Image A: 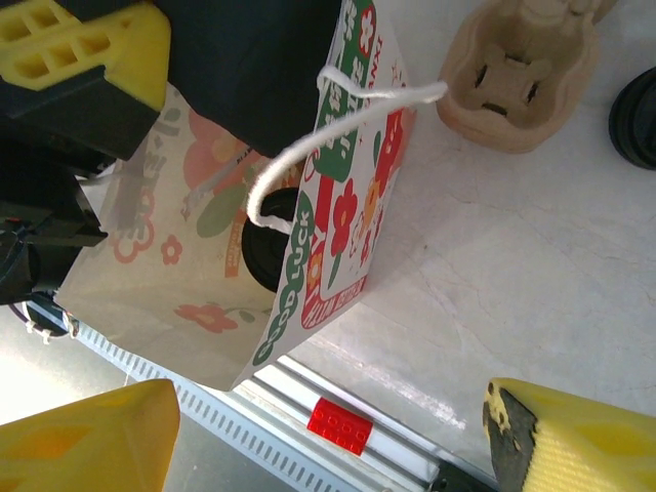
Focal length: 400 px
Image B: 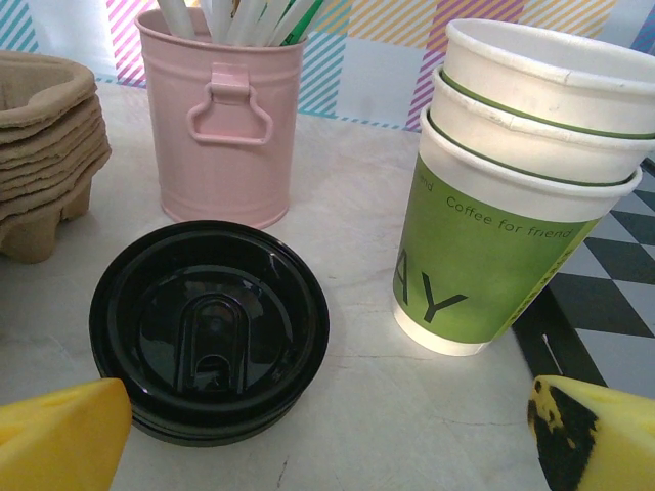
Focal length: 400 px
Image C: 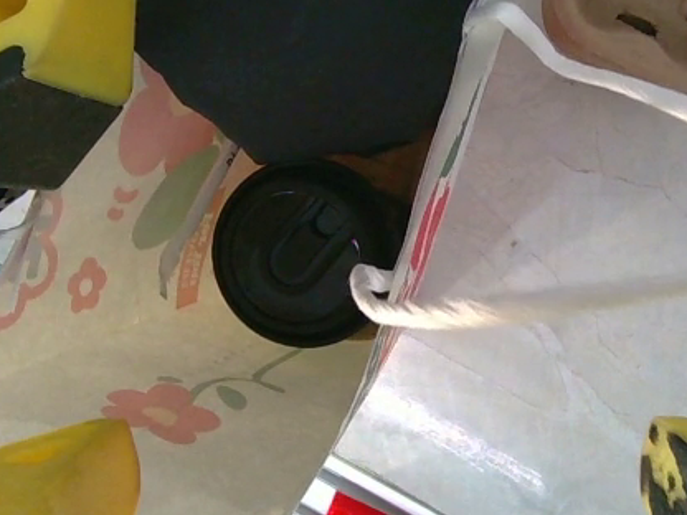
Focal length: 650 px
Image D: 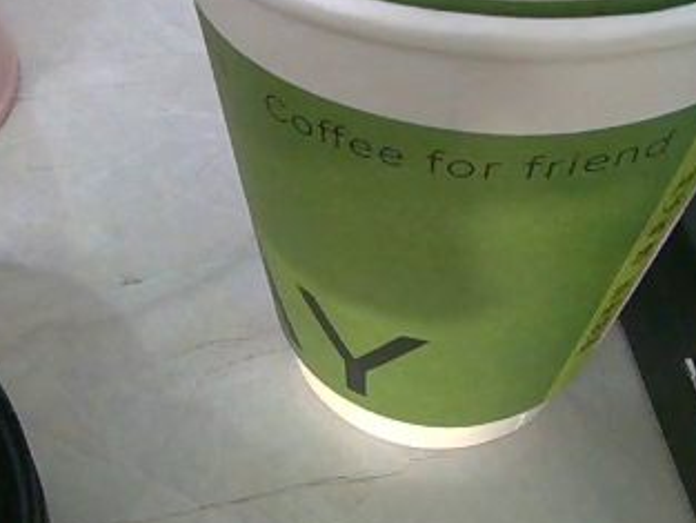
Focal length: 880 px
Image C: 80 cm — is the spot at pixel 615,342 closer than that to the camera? Yes.
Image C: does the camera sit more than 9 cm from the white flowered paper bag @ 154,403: Yes.
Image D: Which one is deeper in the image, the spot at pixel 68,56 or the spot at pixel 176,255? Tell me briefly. The spot at pixel 68,56 is farther.
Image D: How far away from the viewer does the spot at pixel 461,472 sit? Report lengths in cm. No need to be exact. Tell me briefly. 17 cm.
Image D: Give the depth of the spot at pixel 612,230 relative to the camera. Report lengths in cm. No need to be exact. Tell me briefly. 12 cm.
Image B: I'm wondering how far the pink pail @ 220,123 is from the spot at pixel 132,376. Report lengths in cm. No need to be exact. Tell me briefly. About 14 cm, straight-line.
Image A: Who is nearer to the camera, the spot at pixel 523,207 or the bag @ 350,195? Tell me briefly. The bag @ 350,195, by the look of it.
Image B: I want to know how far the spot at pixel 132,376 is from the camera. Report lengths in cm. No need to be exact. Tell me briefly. I'd say 13 cm.
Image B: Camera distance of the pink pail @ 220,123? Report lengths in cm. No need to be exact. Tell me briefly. It's 22 cm away.
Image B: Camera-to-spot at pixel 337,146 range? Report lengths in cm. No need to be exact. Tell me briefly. Roughly 40 cm from the viewpoint.
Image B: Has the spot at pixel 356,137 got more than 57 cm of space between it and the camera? No.
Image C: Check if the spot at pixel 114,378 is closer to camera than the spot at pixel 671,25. Yes.
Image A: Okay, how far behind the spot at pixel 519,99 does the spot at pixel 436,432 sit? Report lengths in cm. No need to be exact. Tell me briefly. by 7 cm
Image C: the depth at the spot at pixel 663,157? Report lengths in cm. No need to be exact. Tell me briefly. The depth is 38 cm.
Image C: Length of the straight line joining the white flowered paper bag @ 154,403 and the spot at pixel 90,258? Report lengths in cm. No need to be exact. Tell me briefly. About 6 cm, straight-line.
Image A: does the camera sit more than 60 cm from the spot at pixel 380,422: No.
